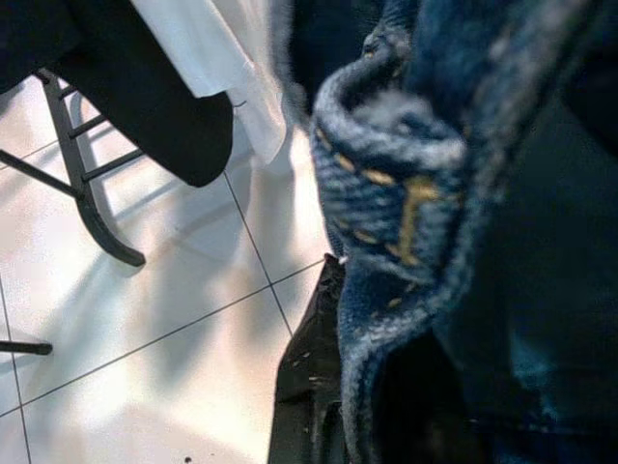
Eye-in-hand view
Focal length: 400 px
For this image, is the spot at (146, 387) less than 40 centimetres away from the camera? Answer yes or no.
no
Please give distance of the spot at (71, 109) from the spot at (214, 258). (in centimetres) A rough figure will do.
54 centimetres
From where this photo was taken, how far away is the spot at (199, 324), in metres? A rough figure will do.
0.73 metres
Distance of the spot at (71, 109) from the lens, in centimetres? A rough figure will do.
92 centimetres
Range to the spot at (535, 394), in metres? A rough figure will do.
0.10 metres
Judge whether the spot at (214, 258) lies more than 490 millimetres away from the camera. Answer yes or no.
yes
